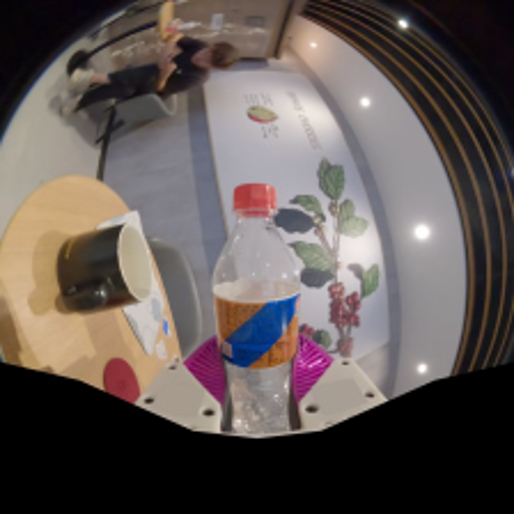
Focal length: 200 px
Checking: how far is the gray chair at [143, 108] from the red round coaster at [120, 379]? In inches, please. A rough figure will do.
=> 62
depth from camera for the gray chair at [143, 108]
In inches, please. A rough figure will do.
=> 37
